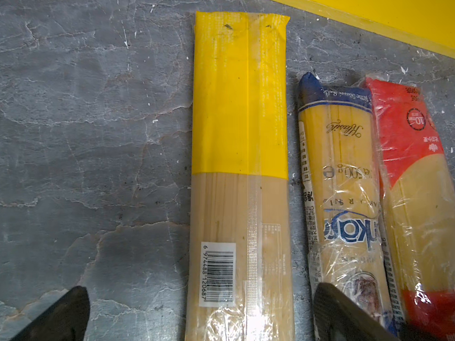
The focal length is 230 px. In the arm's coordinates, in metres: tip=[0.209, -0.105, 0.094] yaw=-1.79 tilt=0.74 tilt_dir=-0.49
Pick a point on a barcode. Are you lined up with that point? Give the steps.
Barcode: pixel (218, 254)
Spot straight below the gripper: (174, 270)
Error right in the picture ≈ 0.027 m
Error up in the picture ≈ 0.012 m
Picture right, in the arm's axes = (cos(yaw), sin(yaw)) = (cos(-1.79), sin(-1.79)) = (-0.217, -0.976)
Picture up, in the arm's axes = (-sin(yaw), cos(yaw)) = (0.976, -0.217)
Move = error right × picture right + error up × picture up = 0.027 × (-0.217, -0.976) + 0.012 × (0.976, -0.217) = (0.006, -0.029) m
New position = tip + move = (0.209, -0.105) + (0.006, -0.029) = (0.215, -0.134) m
Length of the move = √(0.006² + (-0.029)²) = 0.030 m
Lined up (within 0.02 m)? 0.030 ≥ 0.02, so no
